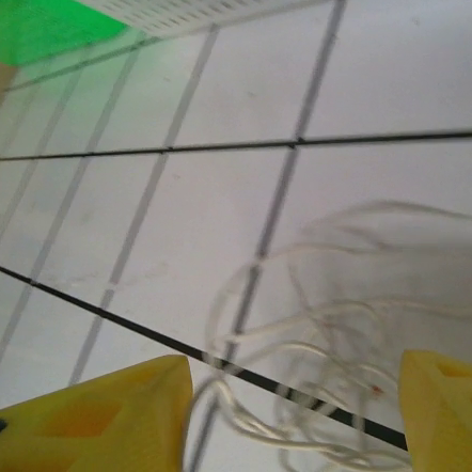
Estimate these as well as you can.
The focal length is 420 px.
Question: If this photo were flipped top to bottom, which half would the part of the green basket at (12, 20) appear in, right or left?
Answer: Left.

Question: To centre the green basket at (12, 20) in view, should the wrist camera pan left or right?
Answer: Left.

